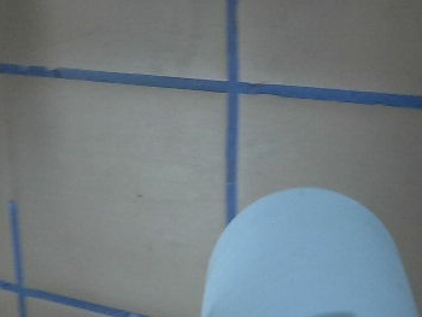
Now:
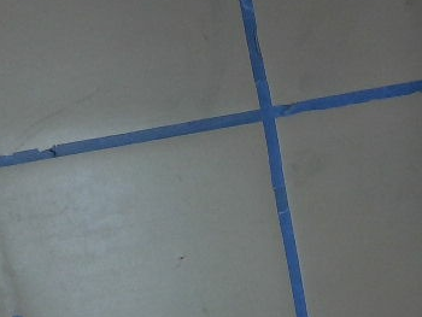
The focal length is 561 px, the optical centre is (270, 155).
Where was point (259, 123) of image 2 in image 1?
[225, 94]
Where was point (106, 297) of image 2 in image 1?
[77, 209]
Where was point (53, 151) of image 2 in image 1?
[57, 72]
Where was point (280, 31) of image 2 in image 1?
[259, 11]
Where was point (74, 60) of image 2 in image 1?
out of view
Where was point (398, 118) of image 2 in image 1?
[355, 126]
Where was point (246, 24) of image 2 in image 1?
out of view
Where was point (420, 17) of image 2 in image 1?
[399, 28]
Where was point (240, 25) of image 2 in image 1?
out of view
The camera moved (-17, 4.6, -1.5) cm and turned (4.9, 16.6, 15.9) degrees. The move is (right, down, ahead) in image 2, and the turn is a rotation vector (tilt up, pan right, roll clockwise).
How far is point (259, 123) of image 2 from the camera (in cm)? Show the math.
In image 1: (225, 94)
Lens distortion: small
With the camera's turn undone = (225, 94) rotated by (-4.9, -16.6, -15.9) degrees = (46, 179)
Shift in x = 46 - 259 = -213 px
Pixels from centre = 46 - 270 = -224 px
Depth = (focal length * move right - pixels from centre * move ahead) / shift = (561 * (-17) - (-224) * (-1.5)) / (-213) = (-9537 - 336) / (-213) = -9873 / (-213) = 46.4 cm
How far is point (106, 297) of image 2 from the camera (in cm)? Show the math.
In image 1: (77, 209)
Lens distortion: small
With the camera's turn undone = (77, 209) rotated by (-4.9, -16.6, -15.9) degrees = (-99, 355)
Shift in x = -99 - 106 = -205 px
Pixels from centre = -99 - 270 = -369 px
Depth = (focal length * move right - pixels from centre * move ahead) / shift = (561 * (-17) - (-369) * (-1.5)) / (-205) = (-9537 - 553.5) / (-205) = -10090.5 / (-205) = 49.2 cm
